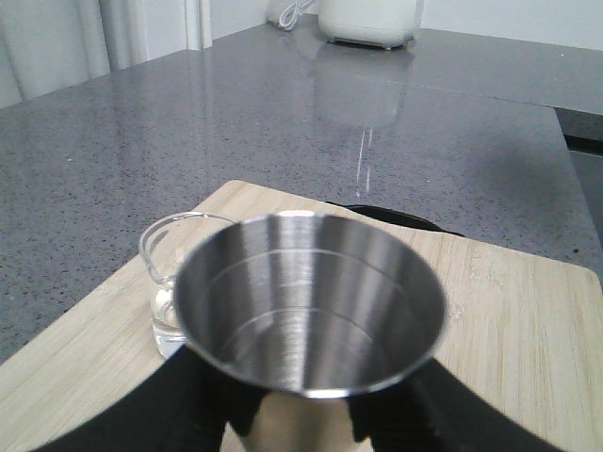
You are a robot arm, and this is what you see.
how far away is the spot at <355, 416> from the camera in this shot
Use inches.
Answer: 3.1 inches
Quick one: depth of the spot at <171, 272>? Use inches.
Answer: 11.1 inches
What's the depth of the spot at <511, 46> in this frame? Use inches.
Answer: 43.3 inches
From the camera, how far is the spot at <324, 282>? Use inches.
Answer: 5.0 inches
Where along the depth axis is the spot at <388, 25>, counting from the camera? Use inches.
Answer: 36.6 inches
